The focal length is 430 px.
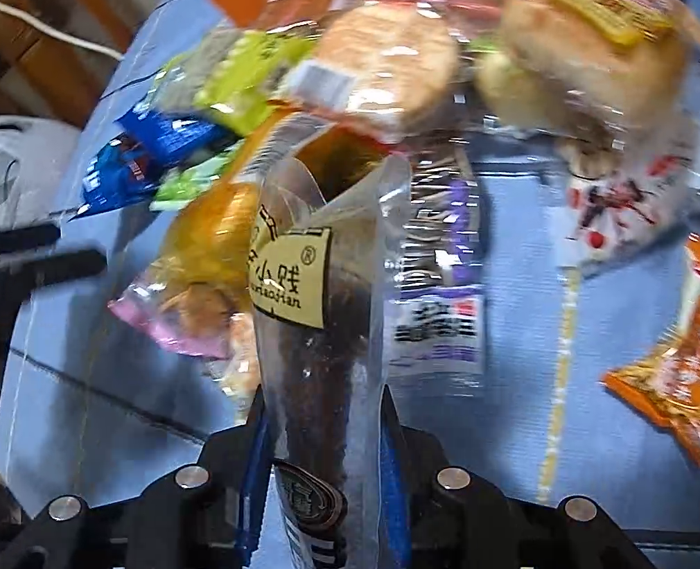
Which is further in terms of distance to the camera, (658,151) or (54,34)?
(54,34)

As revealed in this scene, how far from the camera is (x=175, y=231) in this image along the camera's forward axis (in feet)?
0.64

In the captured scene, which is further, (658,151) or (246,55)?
(246,55)

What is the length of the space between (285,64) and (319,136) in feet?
0.28

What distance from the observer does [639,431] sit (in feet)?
0.45

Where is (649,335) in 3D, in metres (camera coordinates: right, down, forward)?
(0.128, 0.021, 0.148)

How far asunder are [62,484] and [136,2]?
797mm

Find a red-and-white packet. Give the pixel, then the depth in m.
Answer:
(628, 206), 0.147 m

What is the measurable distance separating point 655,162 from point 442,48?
3.96 inches

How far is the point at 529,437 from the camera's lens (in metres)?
0.16

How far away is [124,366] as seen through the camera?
27.3 centimetres

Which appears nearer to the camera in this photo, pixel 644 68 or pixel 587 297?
pixel 644 68

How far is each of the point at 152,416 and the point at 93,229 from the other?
20.4 cm

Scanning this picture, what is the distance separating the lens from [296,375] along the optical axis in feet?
0.31

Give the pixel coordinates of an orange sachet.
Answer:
[697, 351]

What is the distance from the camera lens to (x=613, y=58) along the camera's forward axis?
0.10 m

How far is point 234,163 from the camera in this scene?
185mm

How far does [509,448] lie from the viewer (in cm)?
16.1

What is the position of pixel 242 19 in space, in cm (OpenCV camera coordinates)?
(-9.3, -24.1, 32.3)
